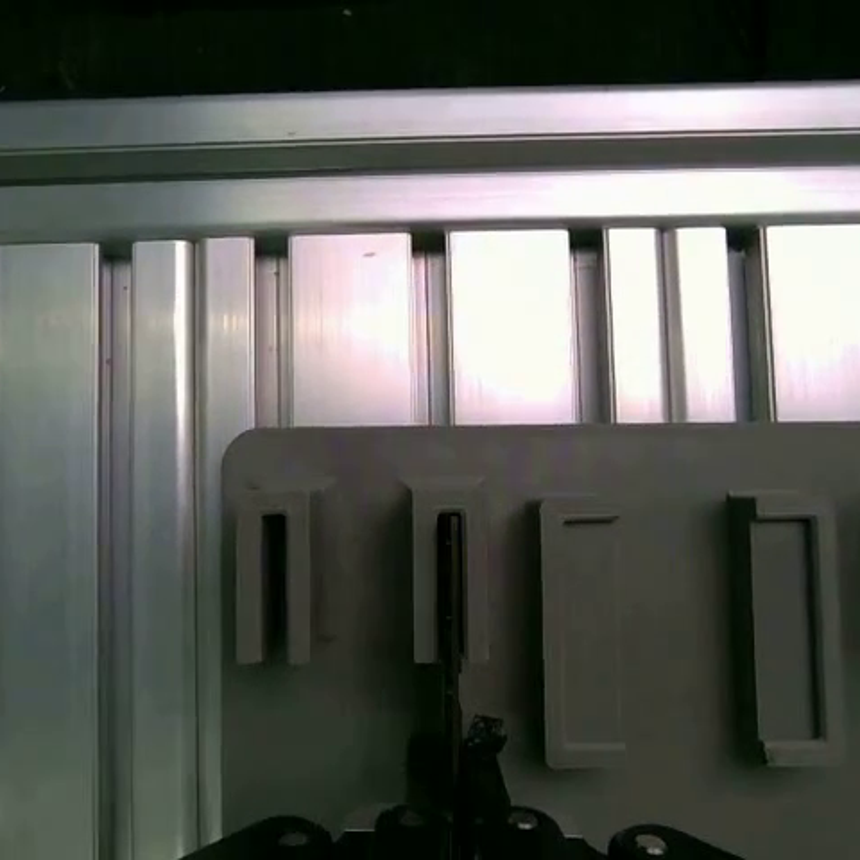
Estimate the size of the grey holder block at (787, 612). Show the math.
True size ≈ 6.0 cm
Endpoints: (781, 492), (796, 766)
Size in pixels = √((796 - 781)² + (766 - 492)²) = 274 px
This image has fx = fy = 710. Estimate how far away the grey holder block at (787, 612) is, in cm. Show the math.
Depth = focal length · true size / size in pixels = 710 · 6.0 / 274 = 15.5 cm
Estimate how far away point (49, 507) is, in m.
0.17
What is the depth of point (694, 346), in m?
0.17
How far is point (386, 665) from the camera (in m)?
0.17
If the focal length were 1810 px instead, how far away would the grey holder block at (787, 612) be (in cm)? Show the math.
Depth = focal length · true size / size in pixels = 1810 · 6.0 / 274 = 39.6 cm
